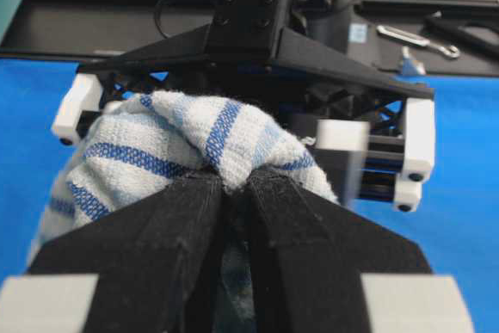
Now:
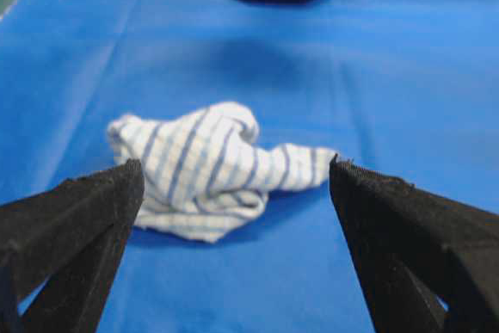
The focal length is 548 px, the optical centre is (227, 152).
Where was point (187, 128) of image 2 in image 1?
out of view
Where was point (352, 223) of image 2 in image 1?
on the gripper
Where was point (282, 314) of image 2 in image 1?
out of view
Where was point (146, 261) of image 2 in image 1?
out of view
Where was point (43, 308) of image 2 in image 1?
on the gripper
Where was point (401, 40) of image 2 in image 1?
[446, 180]
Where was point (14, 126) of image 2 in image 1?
out of view
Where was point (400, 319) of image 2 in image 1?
on the gripper
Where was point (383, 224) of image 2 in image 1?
on the gripper
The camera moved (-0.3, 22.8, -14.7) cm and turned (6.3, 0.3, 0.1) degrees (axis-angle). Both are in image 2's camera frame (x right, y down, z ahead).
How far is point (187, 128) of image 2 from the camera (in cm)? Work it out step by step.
Match in image 1: out of view, so can't triangulate
Depth ≈ 43.9 cm
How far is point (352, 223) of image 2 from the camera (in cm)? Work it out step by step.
Match in image 1: it moves with the camera, so can't triangulate
Depth ≈ 14.6 cm
